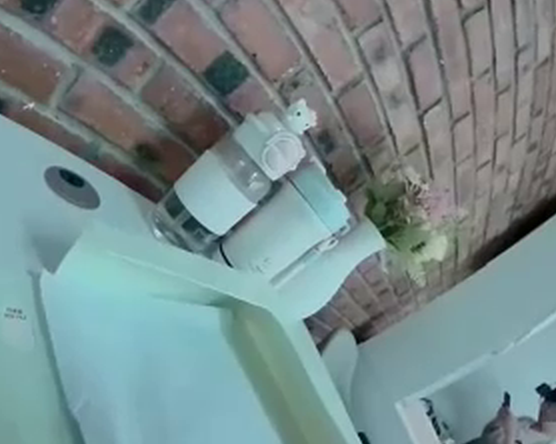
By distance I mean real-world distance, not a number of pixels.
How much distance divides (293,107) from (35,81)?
25.5cm

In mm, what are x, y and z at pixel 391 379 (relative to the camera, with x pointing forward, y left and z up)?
(886, -391, -485)

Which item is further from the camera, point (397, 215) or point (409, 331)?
point (409, 331)

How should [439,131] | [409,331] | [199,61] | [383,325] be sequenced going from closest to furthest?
[199,61]
[439,131]
[409,331]
[383,325]

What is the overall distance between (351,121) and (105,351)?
435 mm

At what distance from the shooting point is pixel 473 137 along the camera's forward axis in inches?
23.09

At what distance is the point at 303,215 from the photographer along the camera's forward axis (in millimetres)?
360

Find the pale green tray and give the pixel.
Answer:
(321, 411)

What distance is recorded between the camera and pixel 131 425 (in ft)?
0.39

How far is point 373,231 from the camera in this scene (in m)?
0.46

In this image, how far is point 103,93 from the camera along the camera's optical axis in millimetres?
292

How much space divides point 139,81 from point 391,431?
105.9 cm

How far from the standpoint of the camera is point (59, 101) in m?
0.27

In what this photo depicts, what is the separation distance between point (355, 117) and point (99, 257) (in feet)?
1.33

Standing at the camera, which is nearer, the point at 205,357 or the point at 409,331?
the point at 205,357

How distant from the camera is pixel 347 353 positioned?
75.9 centimetres

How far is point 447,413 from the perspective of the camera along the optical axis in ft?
4.94

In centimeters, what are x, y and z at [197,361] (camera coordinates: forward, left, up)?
(20.3, 6.0, -10.3)
